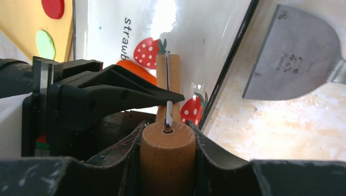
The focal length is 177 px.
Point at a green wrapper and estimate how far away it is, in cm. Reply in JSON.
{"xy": [46, 44], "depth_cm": 37.2}
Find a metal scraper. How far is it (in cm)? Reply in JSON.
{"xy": [293, 57], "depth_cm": 16.7}
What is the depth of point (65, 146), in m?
0.102
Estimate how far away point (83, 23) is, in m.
0.305
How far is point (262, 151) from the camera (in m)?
0.234
